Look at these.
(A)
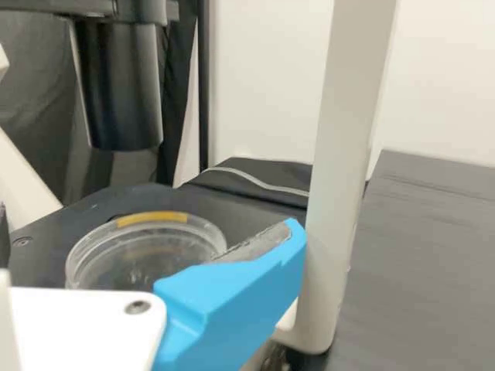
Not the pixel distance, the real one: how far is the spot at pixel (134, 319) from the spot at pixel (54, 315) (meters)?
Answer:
0.014 meters
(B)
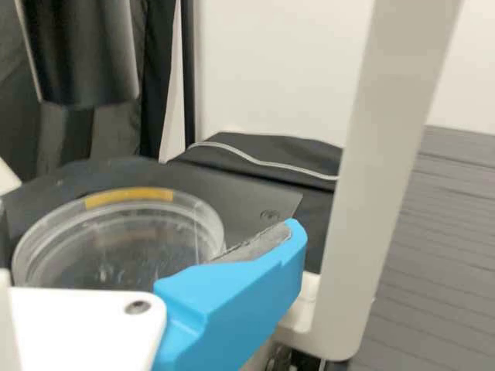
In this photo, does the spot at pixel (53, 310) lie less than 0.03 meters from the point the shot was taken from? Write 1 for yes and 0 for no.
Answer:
0
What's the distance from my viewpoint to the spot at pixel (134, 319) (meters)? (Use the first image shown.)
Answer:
0.062 meters
